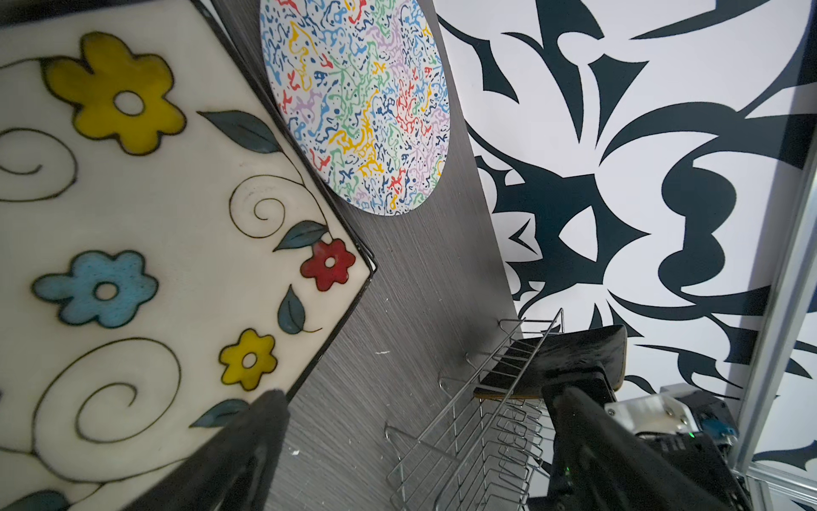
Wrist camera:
I need to line up with the round squiggle plate near [355, 75]. How far sideways in mm? Leave out the unit. Count left as positive.
59

How should the jaws travel relative to themselves to get to the flowered plate near [185, 263] in mm? Leave out the unit. Count left and up and forward as positive.
[129, 8, 78]

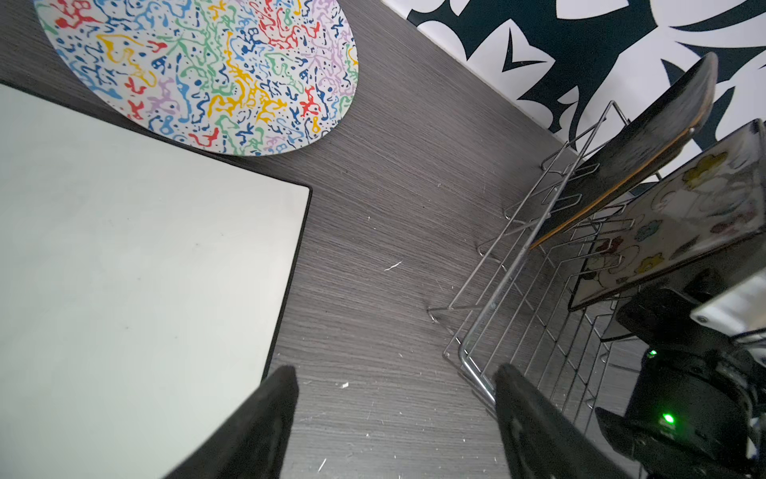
I need to line up with the round squiggle plate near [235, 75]. How far sideways in mm? Leave out the unit. Use signs: + is left.
146

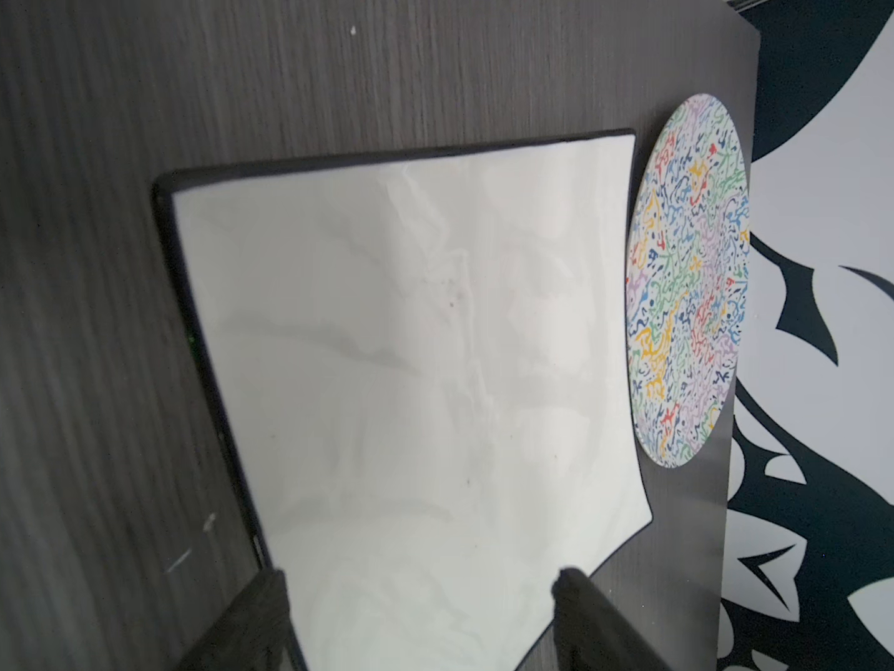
I need to line up with the round plate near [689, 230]. How far sideways in mm? Leave out the unit. Positive means left.
-207

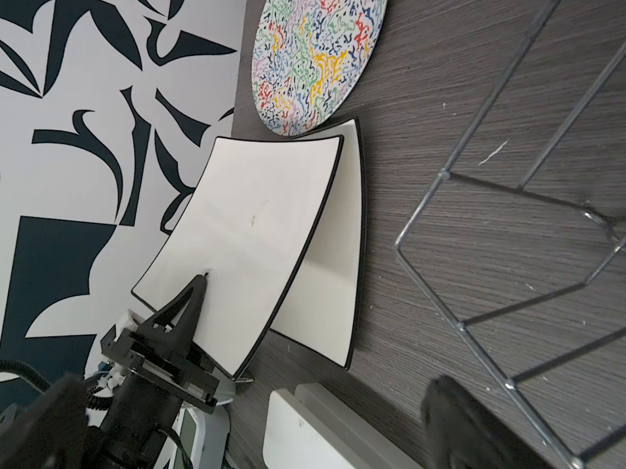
I need to line up with the round squiggle plate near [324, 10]. How far sideways in mm? Leave out the unit. Count left as positive.
-85

